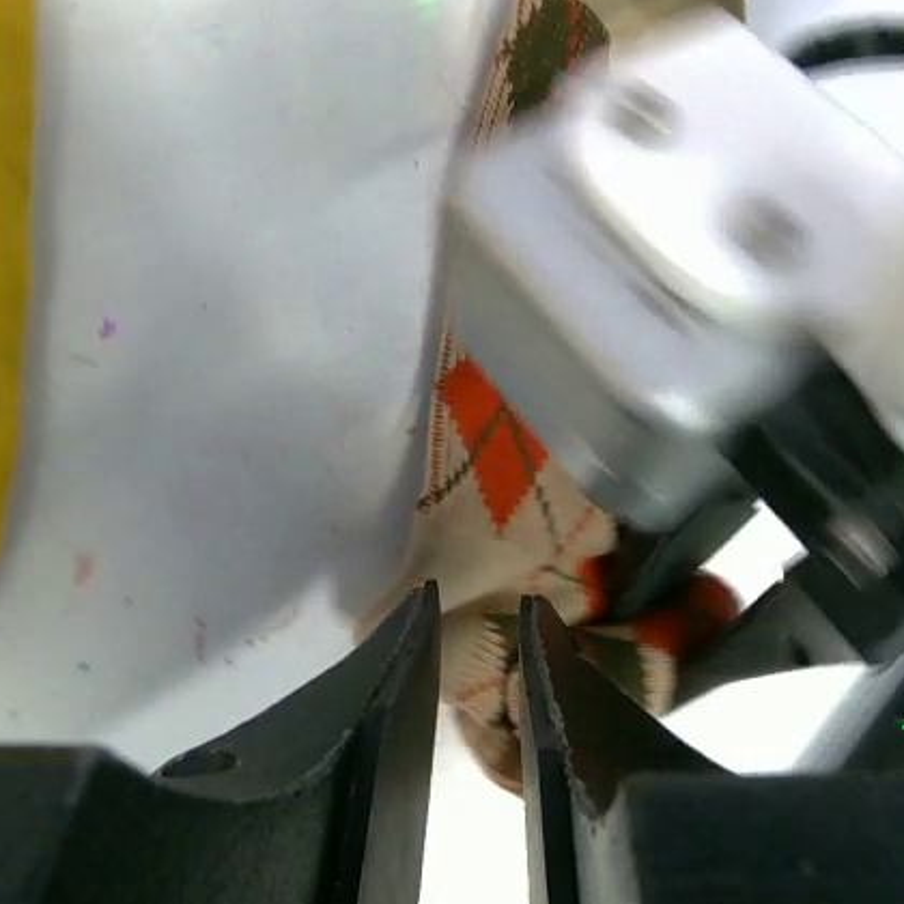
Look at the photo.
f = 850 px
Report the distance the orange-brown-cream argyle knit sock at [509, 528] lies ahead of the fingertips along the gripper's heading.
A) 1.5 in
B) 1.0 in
A)
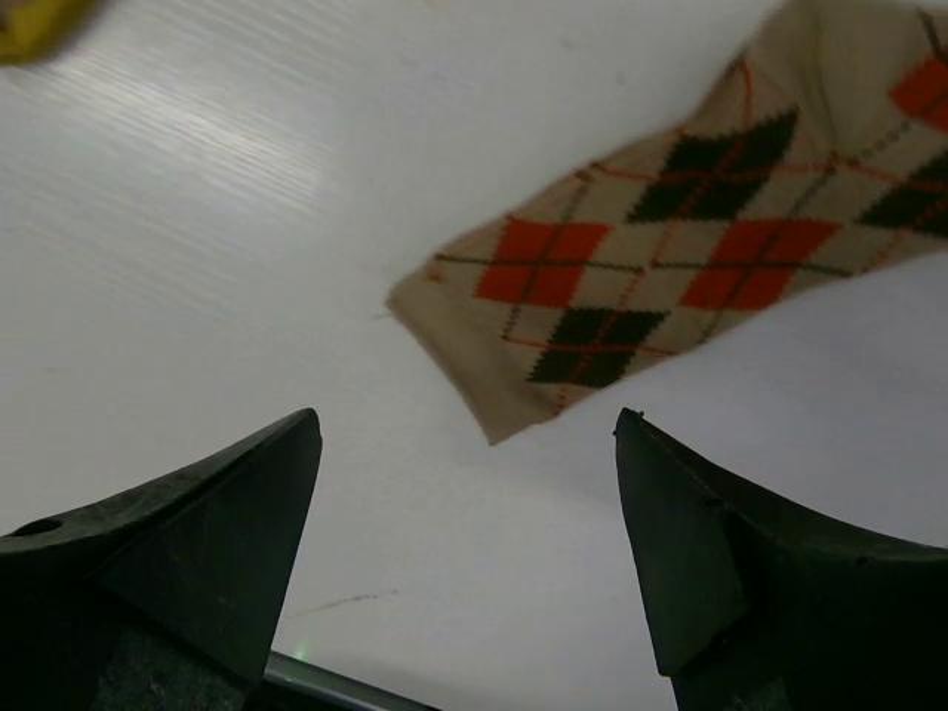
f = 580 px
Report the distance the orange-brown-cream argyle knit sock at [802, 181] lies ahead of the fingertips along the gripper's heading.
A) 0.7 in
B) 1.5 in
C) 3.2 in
C)
